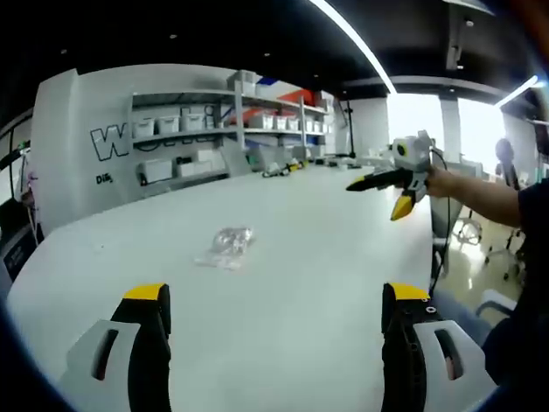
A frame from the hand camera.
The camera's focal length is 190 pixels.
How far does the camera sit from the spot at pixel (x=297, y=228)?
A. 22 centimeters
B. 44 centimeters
B
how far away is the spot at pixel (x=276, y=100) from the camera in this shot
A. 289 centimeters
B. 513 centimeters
A
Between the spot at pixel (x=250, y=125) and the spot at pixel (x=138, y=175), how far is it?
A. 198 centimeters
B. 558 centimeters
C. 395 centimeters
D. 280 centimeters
A
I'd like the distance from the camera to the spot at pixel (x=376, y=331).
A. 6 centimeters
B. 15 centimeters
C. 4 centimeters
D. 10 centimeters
B
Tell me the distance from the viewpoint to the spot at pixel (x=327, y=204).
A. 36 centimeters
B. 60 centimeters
B
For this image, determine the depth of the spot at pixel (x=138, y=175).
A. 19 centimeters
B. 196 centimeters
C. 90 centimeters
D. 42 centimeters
B
